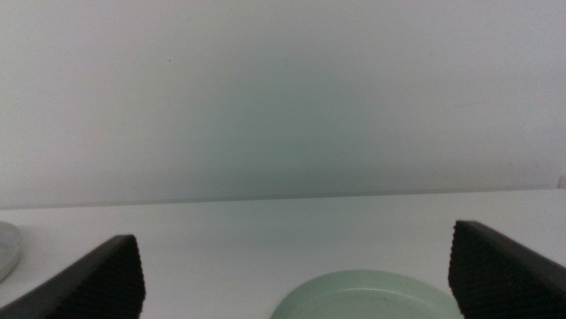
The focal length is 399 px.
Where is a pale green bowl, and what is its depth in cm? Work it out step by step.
Location: (371, 299)
Opposite edges: (287, 294), (446, 294)
Apparent size = 446 - 287 = 159 px
Physical size ≈ 15.8 cm
Distance from the camera = focal length * physical size / apparent size = 399 * 15.8 / 159 = 39.6 cm
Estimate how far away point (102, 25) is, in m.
0.576
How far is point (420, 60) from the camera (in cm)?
61.1
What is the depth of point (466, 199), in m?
0.607
